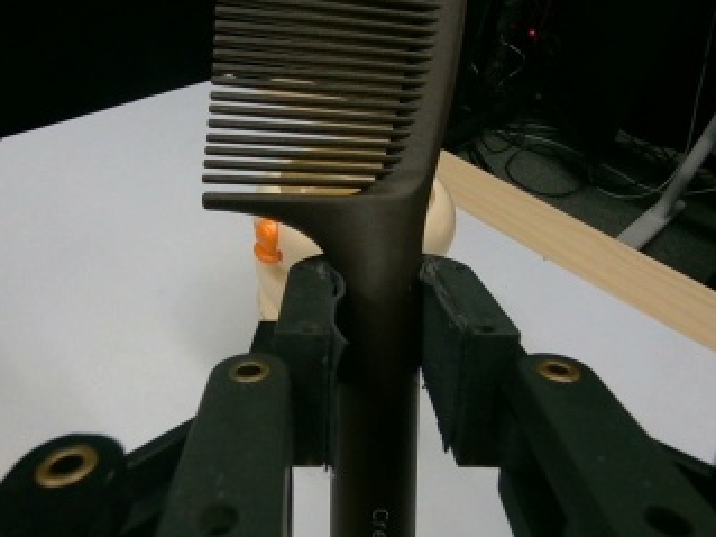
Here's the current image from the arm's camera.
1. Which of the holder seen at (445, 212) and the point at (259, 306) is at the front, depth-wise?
The holder seen at (445, 212)
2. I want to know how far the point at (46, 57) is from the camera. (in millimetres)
608 millimetres
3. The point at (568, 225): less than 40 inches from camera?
Yes
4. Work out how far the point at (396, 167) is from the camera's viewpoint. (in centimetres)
8.2 centimetres
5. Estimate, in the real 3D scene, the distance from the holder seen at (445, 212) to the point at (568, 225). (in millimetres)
243 millimetres
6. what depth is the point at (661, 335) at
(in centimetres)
31.9 centimetres
